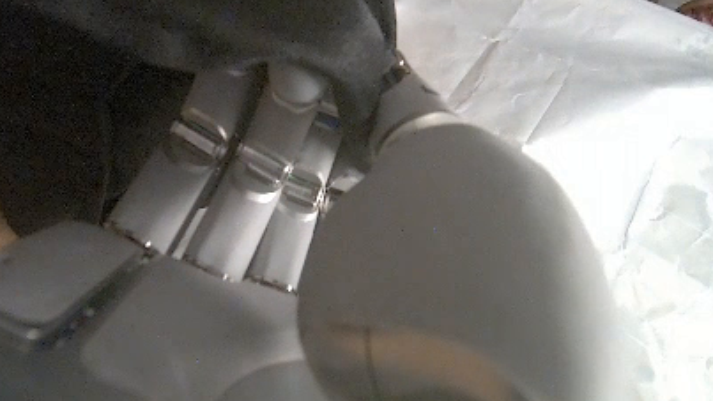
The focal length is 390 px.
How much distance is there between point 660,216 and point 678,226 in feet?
0.083

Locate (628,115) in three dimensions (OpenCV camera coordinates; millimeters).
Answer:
(398, -119, 663)

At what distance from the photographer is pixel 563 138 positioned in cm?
60.6

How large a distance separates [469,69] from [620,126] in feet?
0.738

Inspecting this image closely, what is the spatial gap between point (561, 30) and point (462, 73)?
24.9 centimetres

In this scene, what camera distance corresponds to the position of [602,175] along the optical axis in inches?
24.41

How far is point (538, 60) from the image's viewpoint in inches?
27.43

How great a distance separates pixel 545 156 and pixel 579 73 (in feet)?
0.626

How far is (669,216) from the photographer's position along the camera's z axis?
0.643m

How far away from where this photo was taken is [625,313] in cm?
57.3

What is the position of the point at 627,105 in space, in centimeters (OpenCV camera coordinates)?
(39.9, -13.5, 66.8)

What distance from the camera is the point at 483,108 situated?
613 millimetres

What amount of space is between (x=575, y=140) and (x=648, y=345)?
255mm

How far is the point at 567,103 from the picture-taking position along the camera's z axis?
2.109 feet

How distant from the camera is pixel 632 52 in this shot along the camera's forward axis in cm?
75.8

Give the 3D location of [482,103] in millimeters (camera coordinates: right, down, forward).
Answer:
(180, -135, 620)

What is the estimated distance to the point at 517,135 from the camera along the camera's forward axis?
588mm

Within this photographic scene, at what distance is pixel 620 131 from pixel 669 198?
0.370ft
